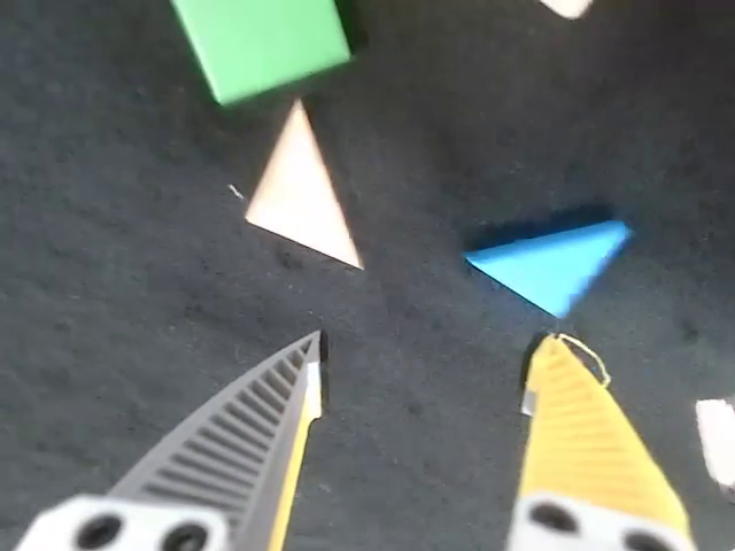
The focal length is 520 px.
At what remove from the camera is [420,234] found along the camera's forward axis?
0.527 ft

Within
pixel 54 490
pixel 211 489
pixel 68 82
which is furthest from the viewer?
pixel 54 490

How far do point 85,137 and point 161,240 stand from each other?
0.034 meters

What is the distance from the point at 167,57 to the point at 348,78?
0.154 ft

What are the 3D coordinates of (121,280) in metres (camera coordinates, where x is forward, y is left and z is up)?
(0.159, 0.071, -0.004)

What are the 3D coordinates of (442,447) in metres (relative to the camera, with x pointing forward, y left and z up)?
(0.198, -0.033, -0.067)

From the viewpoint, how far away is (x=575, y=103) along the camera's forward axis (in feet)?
0.485

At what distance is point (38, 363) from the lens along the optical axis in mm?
168

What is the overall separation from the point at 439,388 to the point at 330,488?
2.36 inches

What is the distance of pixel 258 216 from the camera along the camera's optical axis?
6.06 inches

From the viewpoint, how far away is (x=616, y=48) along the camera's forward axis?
0.467 ft

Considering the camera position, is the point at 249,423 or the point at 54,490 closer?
the point at 249,423

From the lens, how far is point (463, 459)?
0.202 meters

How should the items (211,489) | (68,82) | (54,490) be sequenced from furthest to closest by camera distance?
1. (54,490)
2. (68,82)
3. (211,489)

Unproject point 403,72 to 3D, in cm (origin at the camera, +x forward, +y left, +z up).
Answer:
(14.1, -1.3, 5.3)

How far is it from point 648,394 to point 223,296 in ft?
0.519

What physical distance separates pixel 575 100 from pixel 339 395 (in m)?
0.120

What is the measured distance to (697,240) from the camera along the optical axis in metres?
0.169

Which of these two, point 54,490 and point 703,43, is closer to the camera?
point 703,43

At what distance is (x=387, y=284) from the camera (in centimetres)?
16.7

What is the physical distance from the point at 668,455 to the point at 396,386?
119mm

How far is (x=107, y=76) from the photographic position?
0.135m

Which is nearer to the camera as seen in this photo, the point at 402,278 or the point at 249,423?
the point at 249,423
